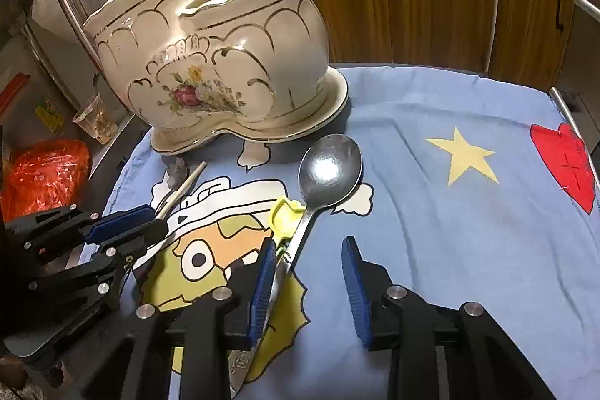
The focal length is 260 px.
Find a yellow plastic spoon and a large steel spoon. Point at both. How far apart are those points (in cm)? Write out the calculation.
Yellow plastic spoon: at (285, 216), depth ≈ 15.6 cm
Large steel spoon: at (331, 168), depth ≈ 15.6 cm
Offset across the image ≈ 4.0 cm
Depth offset = 15.6 - 15.6 = 0.0 cm
Distance = √(offset across the image² + depth offset²) = √(4.0² + 0.0²) = 4.0 cm
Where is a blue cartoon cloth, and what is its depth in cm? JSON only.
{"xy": [456, 222], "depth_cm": 12.7}
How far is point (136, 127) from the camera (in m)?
0.426
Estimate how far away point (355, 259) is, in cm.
10.1
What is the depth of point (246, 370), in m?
0.108
